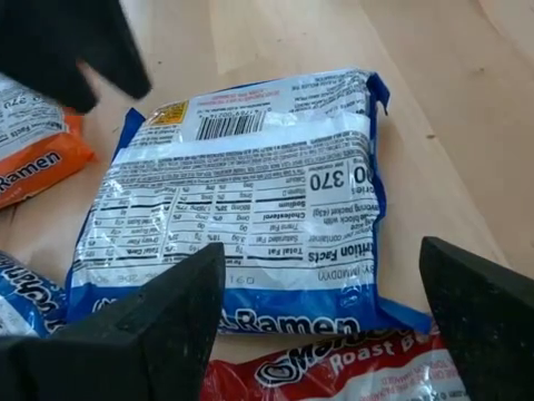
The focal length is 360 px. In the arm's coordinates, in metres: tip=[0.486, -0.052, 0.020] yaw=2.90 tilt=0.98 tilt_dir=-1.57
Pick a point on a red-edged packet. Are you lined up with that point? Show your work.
Red-edged packet: at (386, 365)
Spot straight below the gripper: (340, 287)
Gap right in the picture ~ 0.012 m
Gap up in the picture ~ -0.026 m
Picture right, in the arm's axes = (cos(yaw), sin(yaw)) = (cos(2.90), sin(2.90)) = (-0.971, 0.239)
Picture up, in the arm's axes = (-sin(yaw), cos(yaw)) = (-0.239, -0.971)
Move = gap right * picture right + gap up * picture up = 0.012 * (-0.971, 0.239) + (-0.026) * (-0.239, -0.971) = (-0.005, 0.028) m
Goal = tip + move = (0.486, -0.052) + (-0.005, 0.028) = (0.481, -0.024) m
Distance to move = sqrt((-0.005)**2 + 0.028**2) = 0.028 m
Lined up (within 0.02 m)? 0.028 >= 0.02, so no
